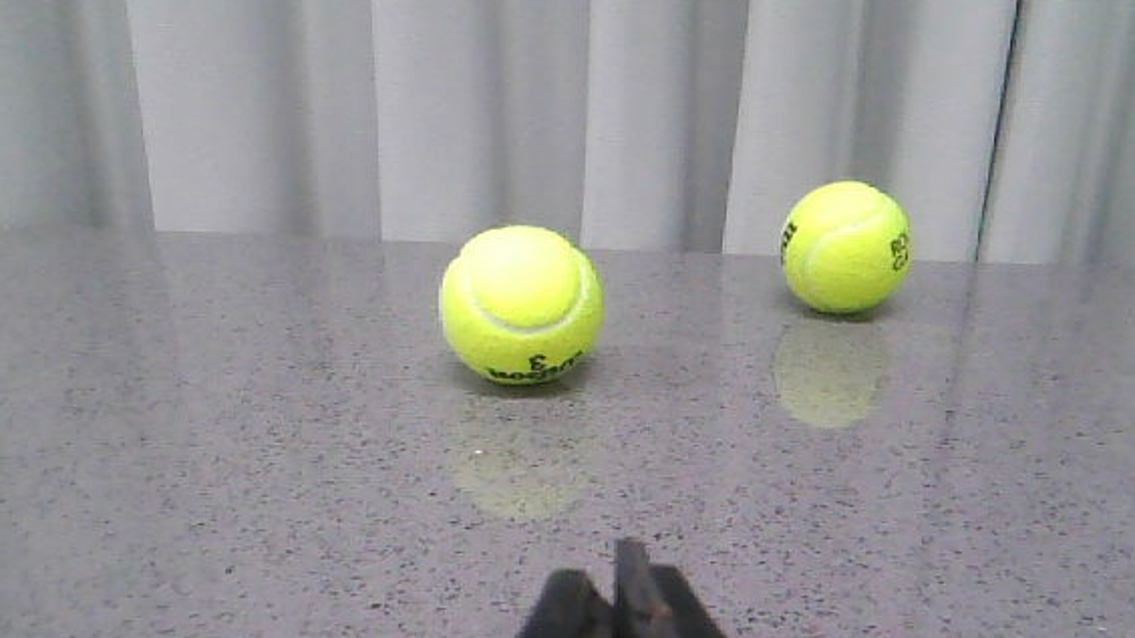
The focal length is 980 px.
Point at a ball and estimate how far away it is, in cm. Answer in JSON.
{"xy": [522, 304], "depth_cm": 37.2}
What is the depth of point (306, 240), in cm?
62.7
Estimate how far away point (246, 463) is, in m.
0.337
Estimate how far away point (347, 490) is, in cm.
32.2
